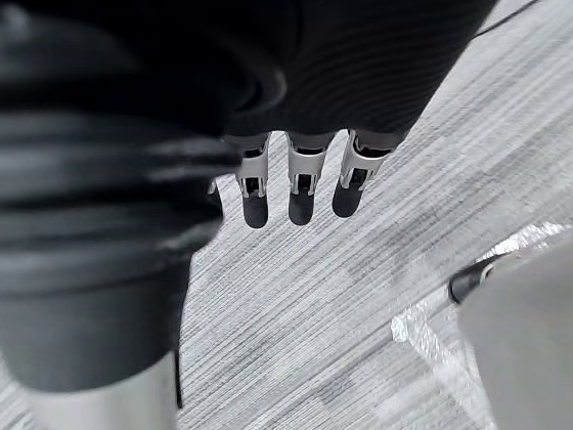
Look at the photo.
A string stretched from the spot at pixel (413, 228) to the spot at pixel (4, 393) would measure 101.8 centimeters.
Relative to the camera, the spot at pixel (196, 428) is deeper than the spot at pixel (21, 343) by 54.5 centimeters.
The vector from the spot at pixel (364, 344) to the spot at pixel (510, 6) has a length of 63.5 centimeters.
Comparing the spot at pixel (413, 228) and the spot at pixel (4, 393), the more distant object is the spot at pixel (4, 393).
The depth of the spot at pixel (364, 344) is 52.1 centimeters.
When the spot at pixel (337, 97) and the spot at pixel (510, 6) are compared by camera distance, the farther is the spot at pixel (510, 6).
